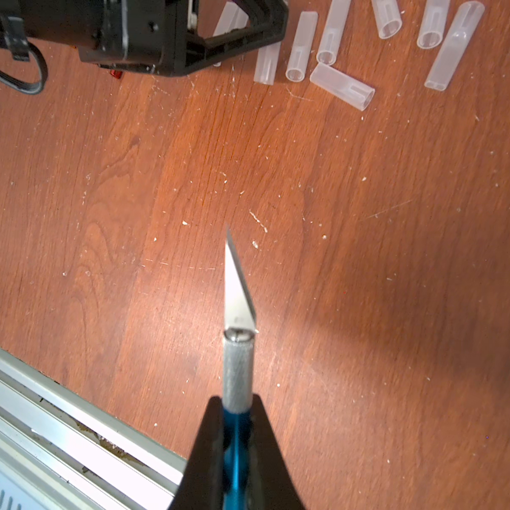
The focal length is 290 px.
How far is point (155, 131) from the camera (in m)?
0.227
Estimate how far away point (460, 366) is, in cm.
16.6
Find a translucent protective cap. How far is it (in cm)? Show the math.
Position in the image: (342, 86)
Edges: (314, 69), (370, 101)
Apparent span = sqrt((370 - 314)**2 + (101 - 69)**2) = 64 px
Physical span ~ 4.2 cm
Depth = focal length * physical span / apparent span = 290 * 4.2 / 64 = 19.0 cm
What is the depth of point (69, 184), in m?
0.250
